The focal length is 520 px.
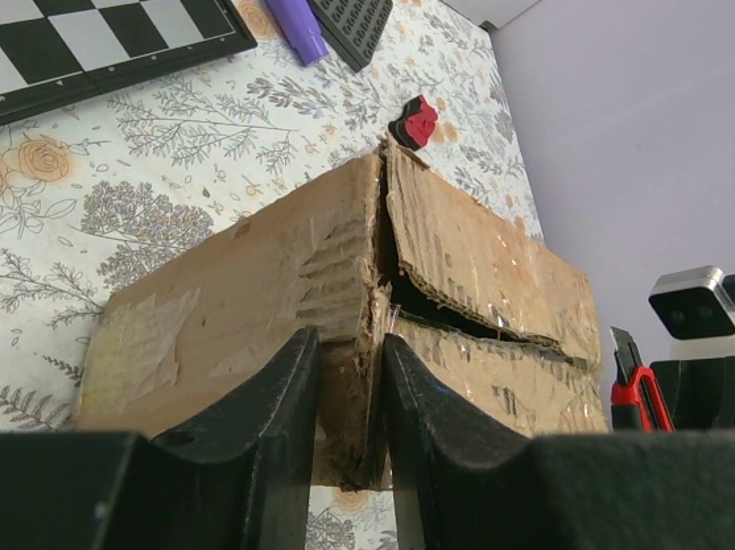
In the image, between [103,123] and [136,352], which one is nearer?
[136,352]

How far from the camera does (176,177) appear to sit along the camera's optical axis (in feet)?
1.192

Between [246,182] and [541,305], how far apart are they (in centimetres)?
26.7

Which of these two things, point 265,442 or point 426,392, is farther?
point 426,392

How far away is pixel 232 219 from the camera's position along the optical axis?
38.8 cm

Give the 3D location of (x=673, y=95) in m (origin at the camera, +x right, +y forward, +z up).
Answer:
(0.428, 0.729, 0.251)

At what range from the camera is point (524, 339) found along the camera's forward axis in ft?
0.679

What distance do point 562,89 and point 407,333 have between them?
806mm

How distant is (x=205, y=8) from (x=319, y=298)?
1.143ft

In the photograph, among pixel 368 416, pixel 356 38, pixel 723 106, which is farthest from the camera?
pixel 723 106

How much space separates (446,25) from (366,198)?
708 mm

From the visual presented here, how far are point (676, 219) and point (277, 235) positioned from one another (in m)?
0.719

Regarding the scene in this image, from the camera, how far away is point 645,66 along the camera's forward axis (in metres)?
0.754

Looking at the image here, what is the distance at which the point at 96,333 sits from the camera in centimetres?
27.4

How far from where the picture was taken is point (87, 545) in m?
0.029

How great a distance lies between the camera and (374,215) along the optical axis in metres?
0.154

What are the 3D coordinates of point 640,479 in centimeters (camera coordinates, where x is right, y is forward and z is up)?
(1.7, 3.2, -1.3)

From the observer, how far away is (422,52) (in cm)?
68.5

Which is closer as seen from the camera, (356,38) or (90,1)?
(90,1)

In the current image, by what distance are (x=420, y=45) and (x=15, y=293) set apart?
0.577 m

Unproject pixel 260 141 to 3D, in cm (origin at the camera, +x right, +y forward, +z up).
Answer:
(-8.9, 43.1, 11.1)

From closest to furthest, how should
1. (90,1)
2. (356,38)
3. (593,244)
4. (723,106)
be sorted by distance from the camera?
(90,1) < (356,38) < (723,106) < (593,244)

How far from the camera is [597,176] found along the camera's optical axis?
0.799 metres
